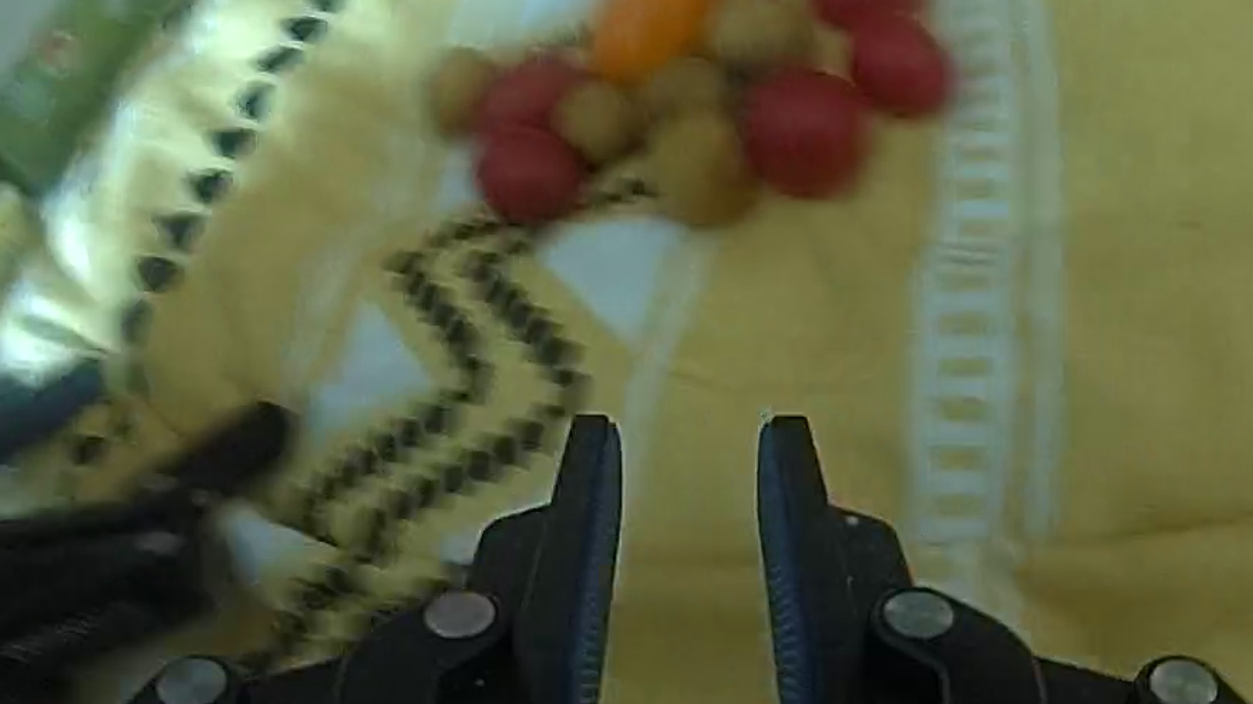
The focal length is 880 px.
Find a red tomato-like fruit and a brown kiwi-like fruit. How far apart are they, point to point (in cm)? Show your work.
Red tomato-like fruit: at (804, 121), depth: about 18.8 cm
Brown kiwi-like fruit: at (701, 174), depth: about 19.4 cm
Offset across the image: about 2.5 cm
Depth offset = 19.4 - 18.8 = 0.6 cm
Straight-line distance = sqrt(offset across the image^2 + depth offset^2) = sqrt(2.5^2 + 0.6^2) = 2.6 cm
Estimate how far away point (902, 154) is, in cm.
19.0
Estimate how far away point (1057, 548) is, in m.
0.129
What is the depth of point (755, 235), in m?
0.190
